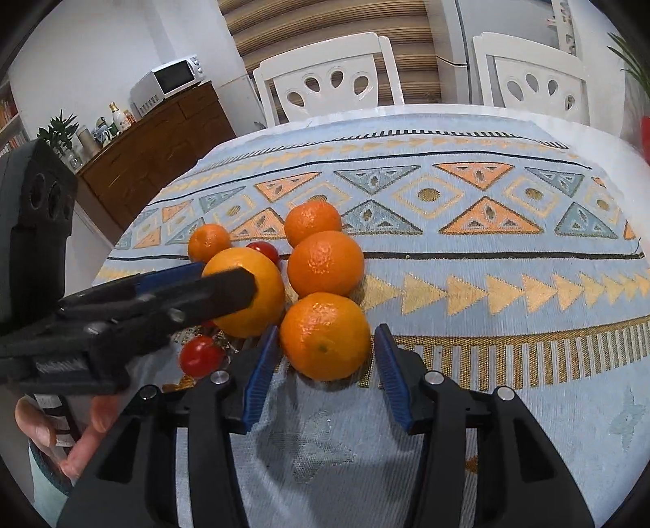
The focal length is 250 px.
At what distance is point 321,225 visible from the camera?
16.1 cm

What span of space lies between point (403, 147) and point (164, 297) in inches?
10.27

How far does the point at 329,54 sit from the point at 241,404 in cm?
68.4

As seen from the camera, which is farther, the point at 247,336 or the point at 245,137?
the point at 245,137

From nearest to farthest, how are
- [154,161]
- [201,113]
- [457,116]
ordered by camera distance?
[457,116]
[154,161]
[201,113]

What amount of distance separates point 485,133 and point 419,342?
0.288 metres

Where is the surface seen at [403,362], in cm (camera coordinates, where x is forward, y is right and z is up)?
(8.7, 2.9, -3.6)

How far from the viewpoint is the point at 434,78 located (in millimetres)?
1124

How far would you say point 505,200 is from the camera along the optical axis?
6.36 inches

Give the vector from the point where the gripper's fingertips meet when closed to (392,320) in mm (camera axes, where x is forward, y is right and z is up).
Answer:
(8, 37, 7)

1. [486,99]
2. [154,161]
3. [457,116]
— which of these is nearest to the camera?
[457,116]

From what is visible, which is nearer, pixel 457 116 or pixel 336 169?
pixel 336 169

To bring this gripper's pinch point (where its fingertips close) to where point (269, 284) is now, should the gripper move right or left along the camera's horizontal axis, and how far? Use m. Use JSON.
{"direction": "left", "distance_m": 0.031}

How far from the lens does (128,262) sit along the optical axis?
28.0 cm

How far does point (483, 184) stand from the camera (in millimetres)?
178

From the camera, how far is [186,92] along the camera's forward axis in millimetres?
1106

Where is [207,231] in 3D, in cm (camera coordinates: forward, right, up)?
(19.6, -10.0, 3.1)

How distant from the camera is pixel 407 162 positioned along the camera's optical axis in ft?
0.737

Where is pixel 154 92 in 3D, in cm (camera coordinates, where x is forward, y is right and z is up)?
(96.1, -103.1, 105.8)

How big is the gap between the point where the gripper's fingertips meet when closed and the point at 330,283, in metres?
0.029

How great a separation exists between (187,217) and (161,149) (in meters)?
1.212

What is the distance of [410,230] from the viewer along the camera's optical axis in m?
0.174

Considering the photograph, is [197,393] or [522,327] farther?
[522,327]

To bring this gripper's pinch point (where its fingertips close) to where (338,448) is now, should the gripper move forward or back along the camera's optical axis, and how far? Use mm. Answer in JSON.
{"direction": "back", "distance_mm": 29}

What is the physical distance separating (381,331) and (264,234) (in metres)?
0.147

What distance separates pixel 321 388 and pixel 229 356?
0.066 meters

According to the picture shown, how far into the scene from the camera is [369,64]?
453 mm
